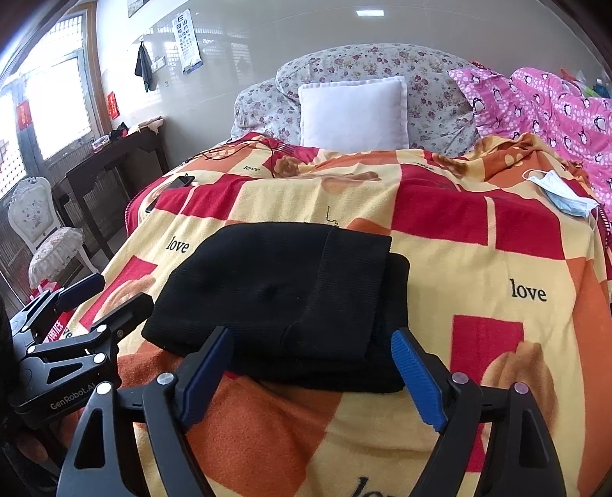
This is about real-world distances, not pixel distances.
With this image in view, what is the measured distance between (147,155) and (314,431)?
87.50 inches

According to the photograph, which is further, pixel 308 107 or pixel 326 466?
pixel 308 107

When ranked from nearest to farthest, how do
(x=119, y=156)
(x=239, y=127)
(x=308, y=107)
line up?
(x=308, y=107) < (x=239, y=127) < (x=119, y=156)

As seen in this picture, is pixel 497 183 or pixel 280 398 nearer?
pixel 280 398

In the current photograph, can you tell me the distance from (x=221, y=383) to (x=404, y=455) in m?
0.148

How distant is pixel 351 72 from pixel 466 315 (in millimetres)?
935

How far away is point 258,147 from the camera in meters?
0.800

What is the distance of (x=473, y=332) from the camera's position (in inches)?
6.45

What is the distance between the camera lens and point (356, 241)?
0.192 meters

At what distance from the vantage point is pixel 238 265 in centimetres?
20.7

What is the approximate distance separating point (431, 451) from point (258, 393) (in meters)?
0.134

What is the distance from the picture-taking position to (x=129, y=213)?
2.065 ft

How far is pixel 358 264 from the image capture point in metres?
0.179

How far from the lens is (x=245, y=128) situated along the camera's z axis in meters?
1.000

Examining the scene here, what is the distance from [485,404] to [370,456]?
0.104 metres

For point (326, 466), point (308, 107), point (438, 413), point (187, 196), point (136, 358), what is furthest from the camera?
point (308, 107)

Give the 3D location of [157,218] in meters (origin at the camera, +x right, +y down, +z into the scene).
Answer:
(-0.280, -0.060, 0.388)

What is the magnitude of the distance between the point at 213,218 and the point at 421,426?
1.189 feet

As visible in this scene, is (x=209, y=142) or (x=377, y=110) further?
(x=209, y=142)

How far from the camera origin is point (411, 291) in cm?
21.5

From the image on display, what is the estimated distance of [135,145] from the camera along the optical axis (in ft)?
4.382

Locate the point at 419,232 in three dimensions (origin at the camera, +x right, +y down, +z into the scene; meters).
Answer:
(0.132, -0.020, 0.259)

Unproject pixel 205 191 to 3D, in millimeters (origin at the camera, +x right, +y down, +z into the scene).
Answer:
(-176, -102, 387)
